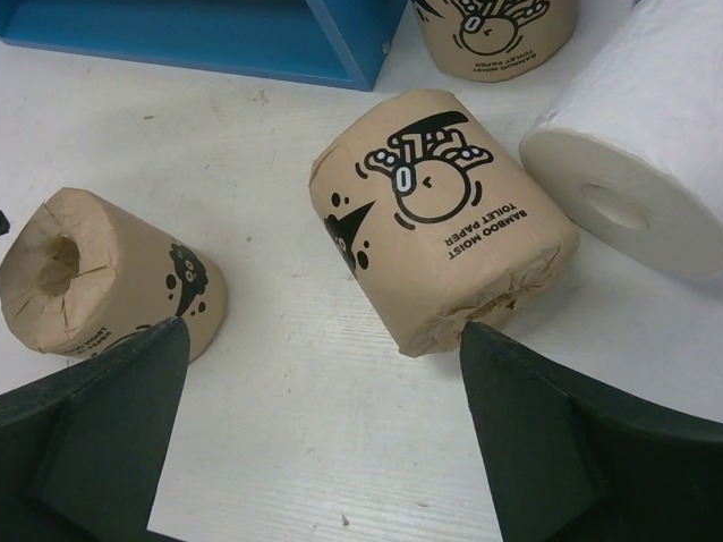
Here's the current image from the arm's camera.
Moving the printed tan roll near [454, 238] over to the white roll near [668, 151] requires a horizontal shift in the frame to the right.
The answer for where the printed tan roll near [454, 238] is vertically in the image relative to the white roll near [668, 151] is down.
